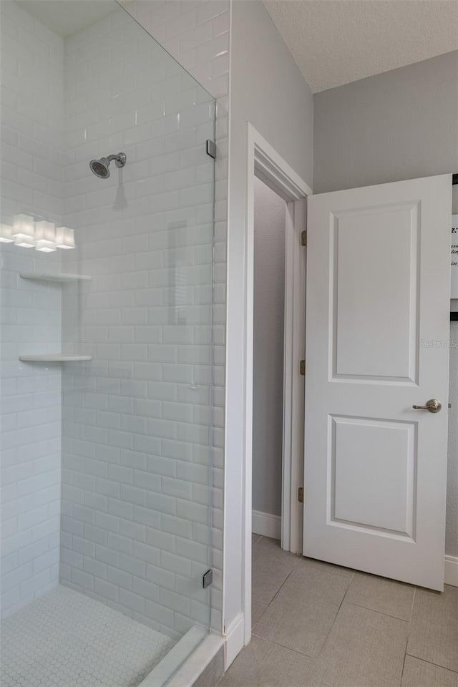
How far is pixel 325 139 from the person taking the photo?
2.47 metres

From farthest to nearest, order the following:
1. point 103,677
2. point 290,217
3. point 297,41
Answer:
1. point 290,217
2. point 297,41
3. point 103,677

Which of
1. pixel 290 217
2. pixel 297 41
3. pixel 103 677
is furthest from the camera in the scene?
pixel 290 217

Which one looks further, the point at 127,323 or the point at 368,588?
the point at 368,588

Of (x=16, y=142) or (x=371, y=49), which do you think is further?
(x=371, y=49)

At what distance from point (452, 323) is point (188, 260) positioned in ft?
4.72

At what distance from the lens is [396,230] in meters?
2.16

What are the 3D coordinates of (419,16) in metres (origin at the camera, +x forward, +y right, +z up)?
(1.90, 0.87, 1.50)

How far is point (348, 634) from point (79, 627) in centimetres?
110

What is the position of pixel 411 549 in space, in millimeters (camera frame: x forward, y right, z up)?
(2135, 936, -1058)

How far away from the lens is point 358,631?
1792mm

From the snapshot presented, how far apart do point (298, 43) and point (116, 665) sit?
276cm

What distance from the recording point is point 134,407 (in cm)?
160

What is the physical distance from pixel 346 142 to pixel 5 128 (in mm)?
1798

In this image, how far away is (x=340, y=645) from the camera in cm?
171

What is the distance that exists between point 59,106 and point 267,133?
2.92ft

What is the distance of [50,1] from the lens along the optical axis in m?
1.48

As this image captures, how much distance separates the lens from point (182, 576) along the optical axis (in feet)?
5.26

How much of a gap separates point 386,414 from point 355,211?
3.63ft

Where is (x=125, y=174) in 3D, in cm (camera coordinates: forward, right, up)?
(154, -38, 63)

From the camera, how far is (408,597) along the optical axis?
203cm

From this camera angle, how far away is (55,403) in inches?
63.4
